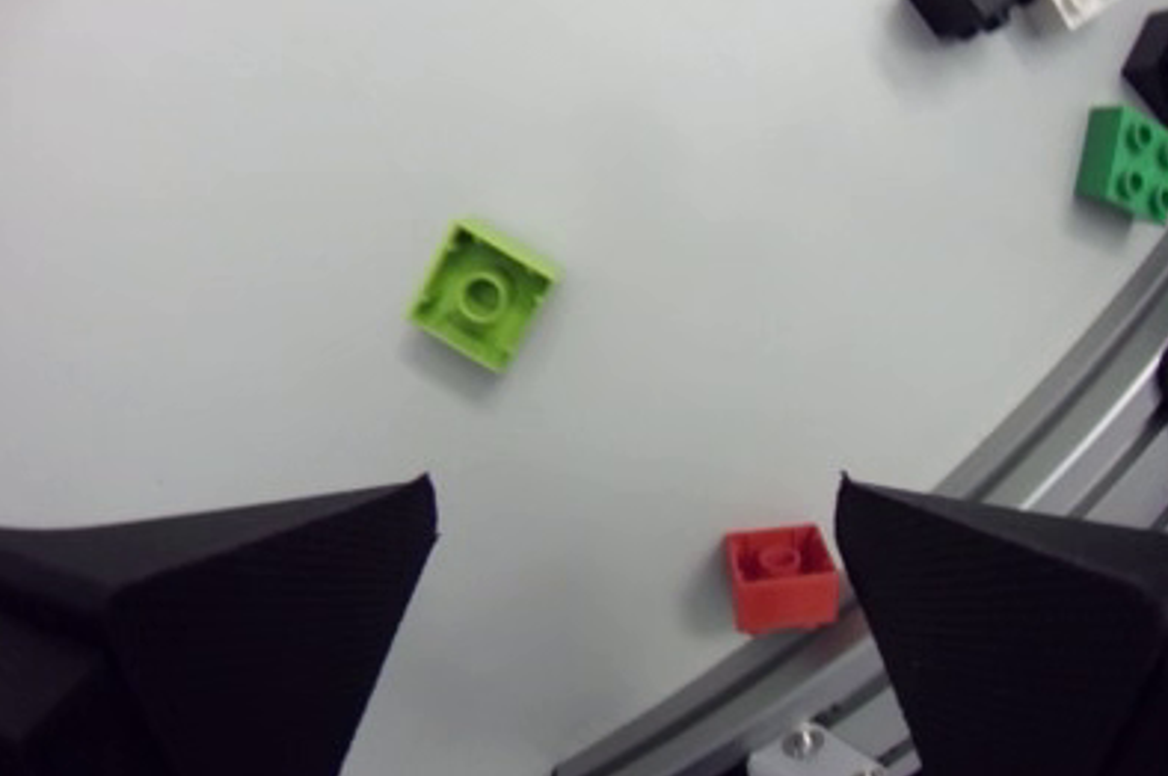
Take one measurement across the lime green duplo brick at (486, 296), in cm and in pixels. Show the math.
Real size: about 3.2 cm
Opposite edges: (433, 265), (530, 322)
Size in pixels = sqrt((530 - 433)^2 + (322 - 265)^2) = 113 px
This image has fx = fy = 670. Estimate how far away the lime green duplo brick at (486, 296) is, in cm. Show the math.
Distance from the camera = focal length * real size / size in pixels = 670 * 3.2 / 113 = 19.0 cm
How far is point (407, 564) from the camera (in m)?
0.096
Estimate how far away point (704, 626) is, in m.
0.227
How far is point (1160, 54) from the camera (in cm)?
15.8
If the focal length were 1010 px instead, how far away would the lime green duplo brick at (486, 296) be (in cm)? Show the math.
Distance from the camera = focal length * real size / size in pixels = 1010 * 3.2 / 113 = 28.6 cm
